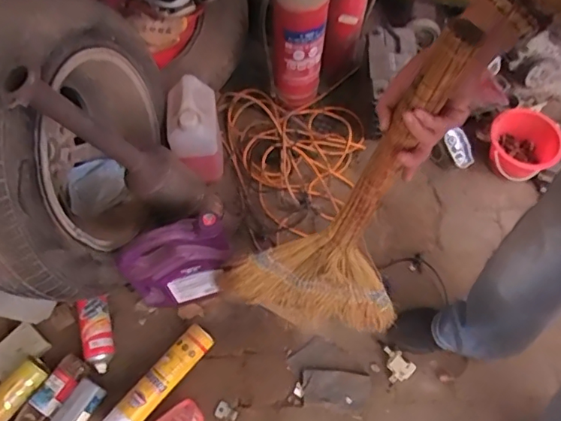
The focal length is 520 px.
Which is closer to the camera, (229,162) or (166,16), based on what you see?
(166,16)

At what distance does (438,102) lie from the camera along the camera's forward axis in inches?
20.67

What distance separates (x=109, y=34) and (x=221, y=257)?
506 mm

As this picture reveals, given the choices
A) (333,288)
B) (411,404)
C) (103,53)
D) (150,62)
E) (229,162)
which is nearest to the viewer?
(333,288)

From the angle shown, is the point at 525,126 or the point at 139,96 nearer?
the point at 139,96

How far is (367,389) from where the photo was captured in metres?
1.16

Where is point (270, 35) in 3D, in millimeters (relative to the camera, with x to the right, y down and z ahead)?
(-24, -437, 1304)

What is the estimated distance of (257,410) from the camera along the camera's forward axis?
113.4cm

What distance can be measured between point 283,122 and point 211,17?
0.33 meters

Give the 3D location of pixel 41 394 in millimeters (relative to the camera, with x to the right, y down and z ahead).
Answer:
(-484, 373, 1077)

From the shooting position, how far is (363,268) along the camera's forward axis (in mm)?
837

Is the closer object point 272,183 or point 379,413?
point 379,413

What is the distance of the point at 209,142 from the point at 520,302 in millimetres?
728

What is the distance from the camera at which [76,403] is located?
1059mm

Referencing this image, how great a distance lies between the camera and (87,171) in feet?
4.00

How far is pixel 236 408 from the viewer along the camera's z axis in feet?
3.71

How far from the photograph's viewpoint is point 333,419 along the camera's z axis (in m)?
1.13

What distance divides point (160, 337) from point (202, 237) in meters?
0.33

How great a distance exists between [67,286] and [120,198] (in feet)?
0.99

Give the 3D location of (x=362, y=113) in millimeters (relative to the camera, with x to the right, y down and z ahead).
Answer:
(238, -282, 1502)

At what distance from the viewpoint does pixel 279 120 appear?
1.42 metres

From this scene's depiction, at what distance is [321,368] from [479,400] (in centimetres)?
36.5

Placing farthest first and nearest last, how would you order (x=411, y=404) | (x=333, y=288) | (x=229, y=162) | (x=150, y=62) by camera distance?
(x=229, y=162) > (x=150, y=62) > (x=411, y=404) > (x=333, y=288)
